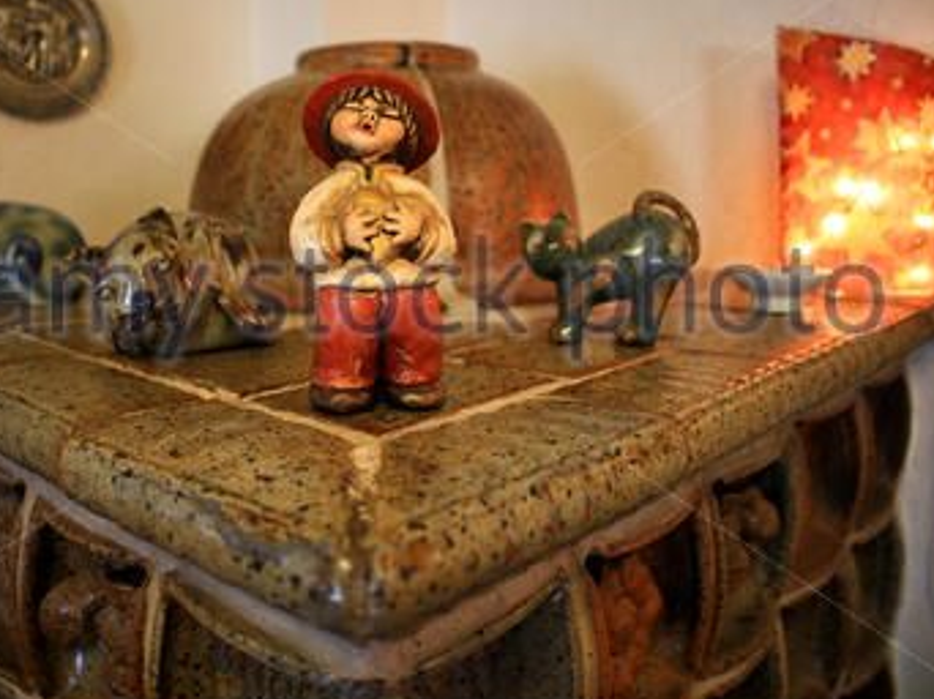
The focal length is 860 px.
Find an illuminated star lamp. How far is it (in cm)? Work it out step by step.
Location: (878, 159)
Edges: (828, 34), (927, 290)
Apparent size = sqrt((927 - 828)^2 + (290 - 34)^2) = 274 px
Real size: about 32.1 cm
Distance = focal length * real size / apparent size = 860 * 32.1 / 274 = 100.8 cm
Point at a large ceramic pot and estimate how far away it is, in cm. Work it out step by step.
Location: (462, 170)
Edges: (208, 146), (569, 176)
Apparent size = sqrt((569 - 208)^2 + (176 - 146)^2) = 362 px
Real size: about 38.5 cm
Distance = focal length * real size / apparent size = 860 * 38.5 / 362 = 91.5 cm
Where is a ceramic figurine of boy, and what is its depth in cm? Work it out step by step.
Location: (372, 244)
Edges: (367, 72), (370, 405)
Apparent size = sqrt((370 - 367)^2 + (405 - 72)^2) = 333 px
Real size: about 21.5 cm
Distance = focal length * real size / apparent size = 860 * 21.5 / 333 = 55.5 cm
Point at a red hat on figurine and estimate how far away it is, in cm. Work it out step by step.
Location: (383, 83)
Edges: (304, 105), (438, 124)
Apparent size = sqrt((438 - 304)^2 + (124 - 105)^2) = 135 px
Real size: about 9.1 cm
Distance = focal length * real size / apparent size = 860 * 9.1 / 135 = 58.0 cm
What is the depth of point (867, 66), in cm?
99.6
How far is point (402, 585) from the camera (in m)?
0.40
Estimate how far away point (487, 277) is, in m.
0.93
